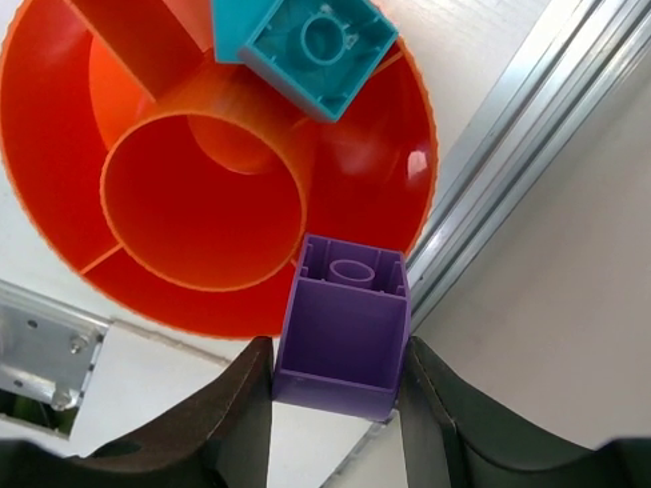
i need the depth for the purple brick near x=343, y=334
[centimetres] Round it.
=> roughly 14 centimetres
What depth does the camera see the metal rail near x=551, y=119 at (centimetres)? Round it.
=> roughly 29 centimetres
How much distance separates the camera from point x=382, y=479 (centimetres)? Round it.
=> roughly 35 centimetres
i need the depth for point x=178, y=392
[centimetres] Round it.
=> roughly 36 centimetres
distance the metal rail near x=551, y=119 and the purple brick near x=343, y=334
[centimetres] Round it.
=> roughly 21 centimetres
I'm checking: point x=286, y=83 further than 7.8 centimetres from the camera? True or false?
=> true
